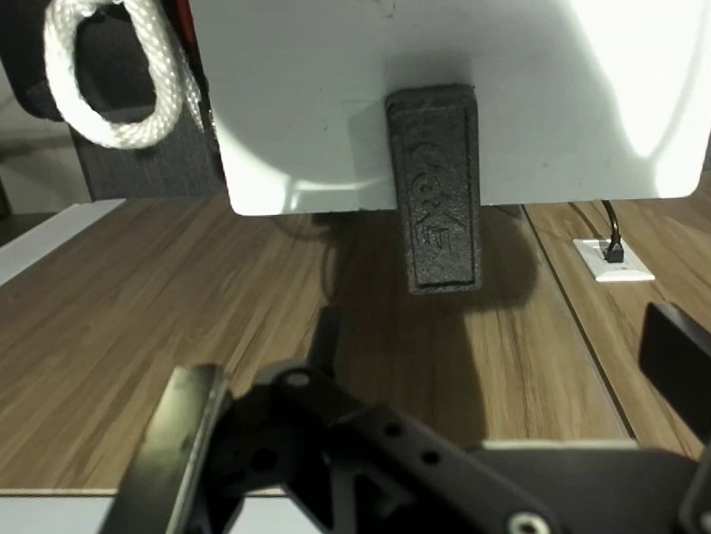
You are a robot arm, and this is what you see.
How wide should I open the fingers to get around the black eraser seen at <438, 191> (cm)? I'd say 4.7 cm.
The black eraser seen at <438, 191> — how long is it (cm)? Roughly 12.0 cm at its longest.
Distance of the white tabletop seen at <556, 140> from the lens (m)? Roughly 0.323 m from the viewpoint.
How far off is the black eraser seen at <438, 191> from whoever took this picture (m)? It's roughly 0.307 m from the lens.
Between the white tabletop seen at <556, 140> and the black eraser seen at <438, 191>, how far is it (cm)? approx 8.0 cm
